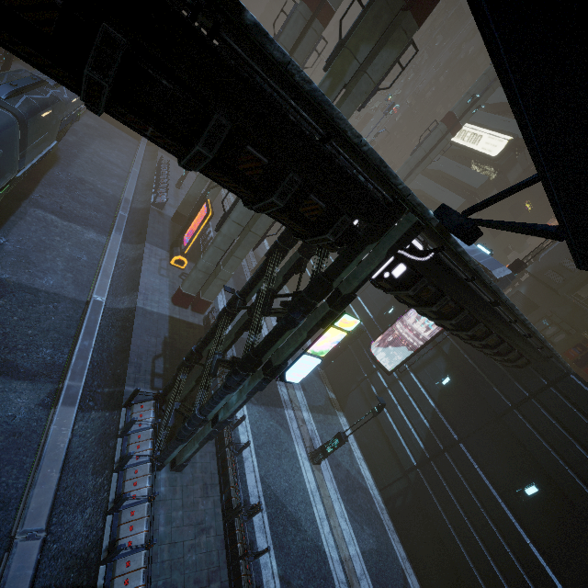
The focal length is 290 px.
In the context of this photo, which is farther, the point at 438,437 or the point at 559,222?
the point at 438,437

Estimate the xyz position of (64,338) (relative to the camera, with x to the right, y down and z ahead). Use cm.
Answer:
(-1036, 201, 1329)

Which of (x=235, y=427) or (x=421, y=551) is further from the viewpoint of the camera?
(x=421, y=551)

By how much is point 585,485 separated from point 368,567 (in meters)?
9.78

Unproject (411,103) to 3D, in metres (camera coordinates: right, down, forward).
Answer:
(20.42, -33.23, 51.25)

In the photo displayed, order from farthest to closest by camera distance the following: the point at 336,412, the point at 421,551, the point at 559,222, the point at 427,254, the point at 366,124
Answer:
the point at 366,124
the point at 336,412
the point at 421,551
the point at 427,254
the point at 559,222

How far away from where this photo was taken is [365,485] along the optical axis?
17281 mm

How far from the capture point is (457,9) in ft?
153

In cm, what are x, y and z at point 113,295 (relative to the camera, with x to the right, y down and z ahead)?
(-1028, 8, 1673)

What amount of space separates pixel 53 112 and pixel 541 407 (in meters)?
31.9

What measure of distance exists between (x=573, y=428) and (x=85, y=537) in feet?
60.9

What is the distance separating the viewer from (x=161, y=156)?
107 ft

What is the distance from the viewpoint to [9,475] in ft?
29.8

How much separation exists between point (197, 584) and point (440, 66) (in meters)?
67.1

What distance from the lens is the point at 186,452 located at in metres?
10.6

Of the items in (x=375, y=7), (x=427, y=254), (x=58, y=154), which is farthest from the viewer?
(x=58, y=154)

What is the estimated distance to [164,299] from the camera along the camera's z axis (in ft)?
58.5

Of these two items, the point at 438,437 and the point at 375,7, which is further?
the point at 438,437

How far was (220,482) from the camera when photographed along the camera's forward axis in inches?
466

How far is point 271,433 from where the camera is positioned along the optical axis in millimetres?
15586

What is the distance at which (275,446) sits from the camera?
49.6 feet

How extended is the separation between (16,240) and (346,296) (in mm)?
17950

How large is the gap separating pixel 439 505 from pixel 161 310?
18.2 meters
